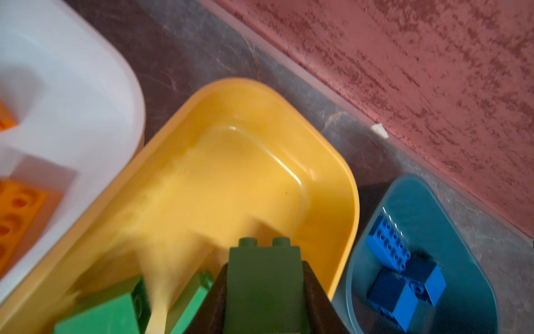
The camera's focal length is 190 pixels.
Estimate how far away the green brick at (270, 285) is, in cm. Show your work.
Physical span ≈ 3.1 cm
Edges: (227, 285), (303, 285)
Apparent span = 303 - 227 = 76 px
Depth = focal length * physical span / apparent span = 190 * 3.1 / 76 = 7.8 cm
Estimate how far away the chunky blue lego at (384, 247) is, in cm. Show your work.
Physical span ≈ 4.0 cm
Edges: (375, 255), (400, 236)
Apparent span = sqrt((400 - 375)^2 + (255 - 236)^2) = 31 px
Depth = focal length * physical span / apparent span = 190 * 4.0 / 31 = 24.5 cm
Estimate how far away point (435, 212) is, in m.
0.220
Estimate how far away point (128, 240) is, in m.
0.150
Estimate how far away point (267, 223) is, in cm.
19.7
